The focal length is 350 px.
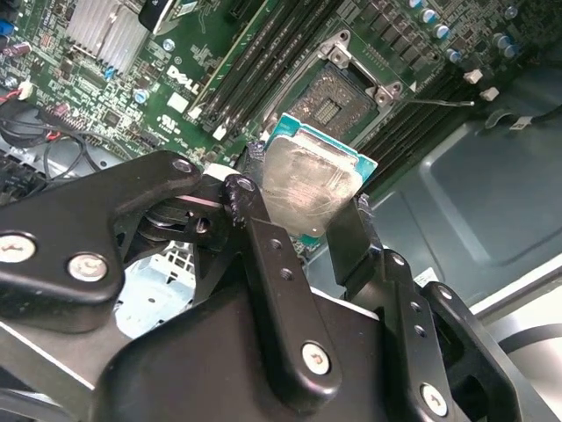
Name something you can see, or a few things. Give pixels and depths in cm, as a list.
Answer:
- cpu [312, 190]: 14.6 cm

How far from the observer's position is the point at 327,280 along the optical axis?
0.32 m

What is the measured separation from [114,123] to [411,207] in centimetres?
24.9

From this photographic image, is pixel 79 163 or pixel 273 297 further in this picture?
pixel 79 163

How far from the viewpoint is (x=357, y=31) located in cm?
24.0

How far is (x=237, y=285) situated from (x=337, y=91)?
21.6 cm

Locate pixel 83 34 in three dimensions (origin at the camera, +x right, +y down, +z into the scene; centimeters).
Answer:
(-13.4, -12.0, 23.6)

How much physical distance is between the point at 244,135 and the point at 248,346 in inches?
9.37

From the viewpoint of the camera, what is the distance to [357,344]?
8.1 cm

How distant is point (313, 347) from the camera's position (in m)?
0.06

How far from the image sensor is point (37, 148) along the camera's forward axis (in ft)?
0.94

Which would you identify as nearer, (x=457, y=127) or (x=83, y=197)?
(x=83, y=197)

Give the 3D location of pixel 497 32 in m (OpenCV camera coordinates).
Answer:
(0.152, -0.123, 0.240)

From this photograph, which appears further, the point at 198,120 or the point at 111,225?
the point at 198,120

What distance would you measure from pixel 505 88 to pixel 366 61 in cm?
10.9

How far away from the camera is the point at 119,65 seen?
0.25m

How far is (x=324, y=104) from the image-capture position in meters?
0.27

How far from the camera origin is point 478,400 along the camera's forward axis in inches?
3.57
